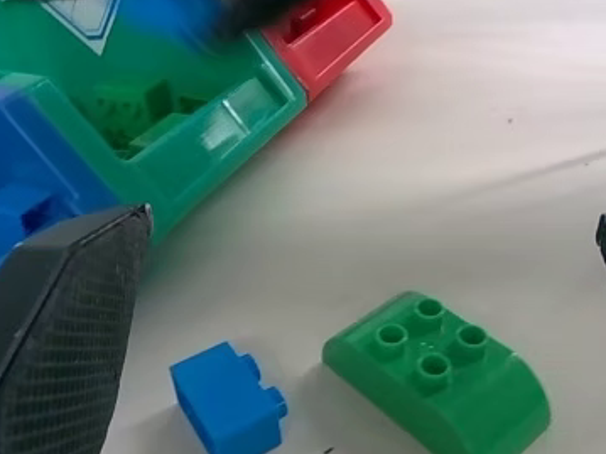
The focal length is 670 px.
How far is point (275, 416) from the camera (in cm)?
17.6
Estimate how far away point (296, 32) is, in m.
0.346
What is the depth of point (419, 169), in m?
0.300
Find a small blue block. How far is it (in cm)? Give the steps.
Pixel: (233, 414)
Edges: (202, 353), (262, 453)
Span in pixels = sqrt((262 - 202)^2 + (453 - 353)^2) = 117 px
True span: about 3.3 cm
Depth = focal length * true span / span in pixels = 670 * 3.3 / 117 = 18.9 cm
